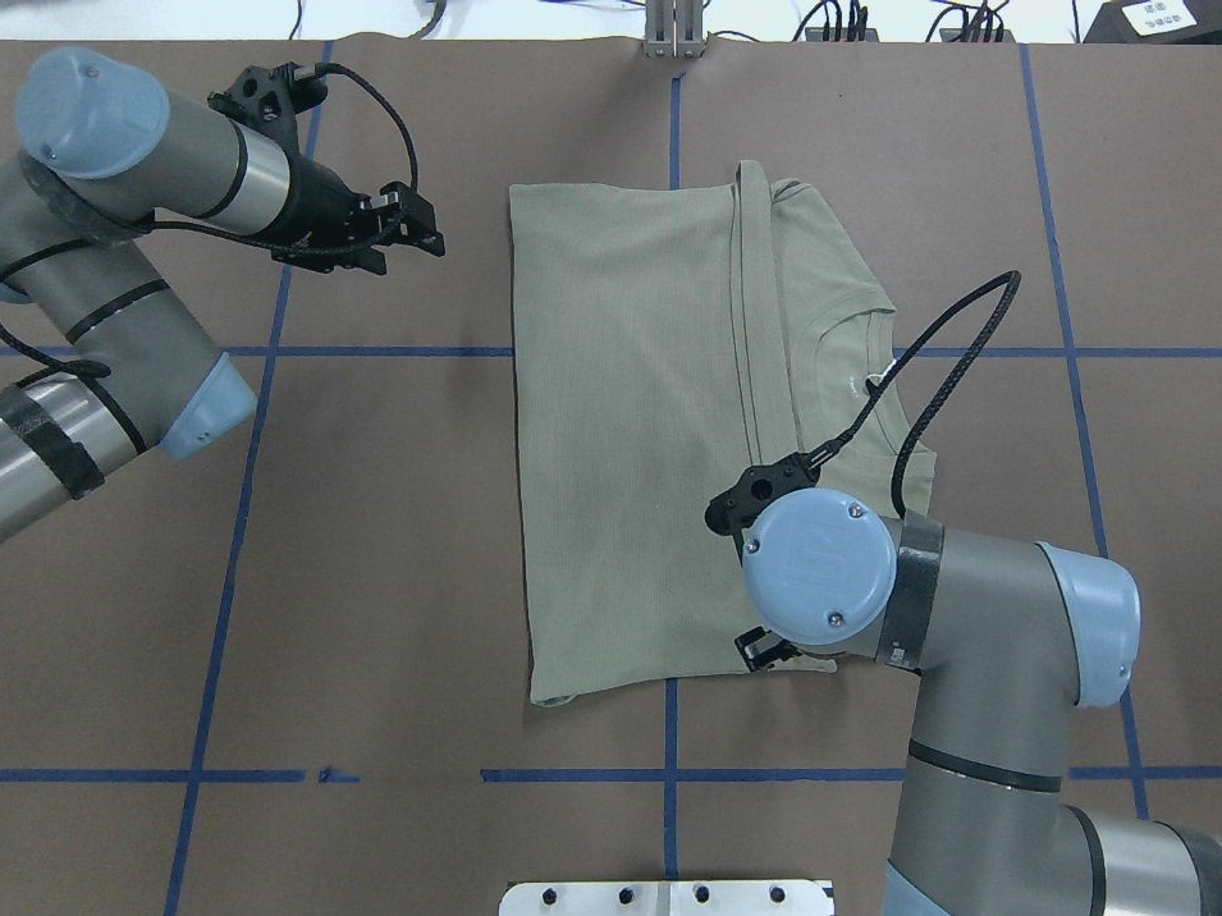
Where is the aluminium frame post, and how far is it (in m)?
(673, 28), 0.991 m
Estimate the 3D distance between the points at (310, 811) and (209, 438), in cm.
32.7
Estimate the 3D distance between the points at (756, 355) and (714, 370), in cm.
4.5
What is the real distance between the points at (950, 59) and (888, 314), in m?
0.35
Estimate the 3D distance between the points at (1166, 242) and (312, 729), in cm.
96.1
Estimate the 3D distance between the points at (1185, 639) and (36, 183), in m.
0.94
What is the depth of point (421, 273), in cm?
93.0
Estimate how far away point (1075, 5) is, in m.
1.20
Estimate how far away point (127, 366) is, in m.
0.60
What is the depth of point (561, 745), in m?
0.76
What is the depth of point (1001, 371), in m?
0.90
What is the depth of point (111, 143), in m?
0.54
